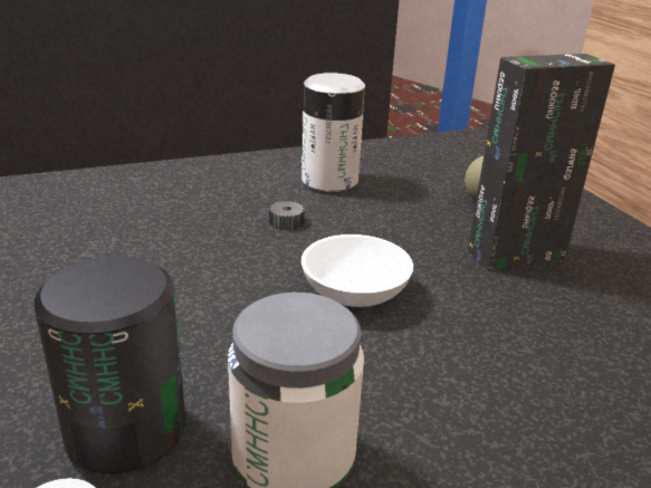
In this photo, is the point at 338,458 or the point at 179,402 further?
the point at 179,402

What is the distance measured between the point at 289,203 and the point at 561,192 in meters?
0.265

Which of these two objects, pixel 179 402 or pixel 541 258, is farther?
pixel 541 258

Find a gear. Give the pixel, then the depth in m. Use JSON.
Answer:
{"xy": [286, 216], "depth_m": 0.647}

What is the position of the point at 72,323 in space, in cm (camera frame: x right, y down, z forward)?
(-12.9, 4.0, 33.0)

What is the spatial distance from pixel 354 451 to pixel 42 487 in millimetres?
173

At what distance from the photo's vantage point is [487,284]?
58.1 cm

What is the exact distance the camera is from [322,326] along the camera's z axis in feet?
1.154

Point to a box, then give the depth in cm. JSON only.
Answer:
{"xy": [537, 156], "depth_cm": 55.5}

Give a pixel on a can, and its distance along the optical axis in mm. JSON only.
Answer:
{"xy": [332, 132], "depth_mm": 694}

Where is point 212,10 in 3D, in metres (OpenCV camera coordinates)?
(-0.182, -0.376, 1.039)

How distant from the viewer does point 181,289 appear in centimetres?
55.4

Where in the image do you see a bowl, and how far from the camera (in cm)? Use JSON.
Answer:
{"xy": [356, 269], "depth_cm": 58.3}

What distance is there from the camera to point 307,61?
3.737 ft

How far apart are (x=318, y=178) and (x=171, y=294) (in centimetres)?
38.5

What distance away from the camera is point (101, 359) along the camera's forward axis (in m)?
0.337

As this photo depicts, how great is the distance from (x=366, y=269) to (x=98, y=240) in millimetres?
259

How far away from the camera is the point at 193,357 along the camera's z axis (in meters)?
0.477

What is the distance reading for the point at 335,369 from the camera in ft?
1.084

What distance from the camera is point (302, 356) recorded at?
12.95 inches

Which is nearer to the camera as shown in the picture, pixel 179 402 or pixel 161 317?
pixel 161 317
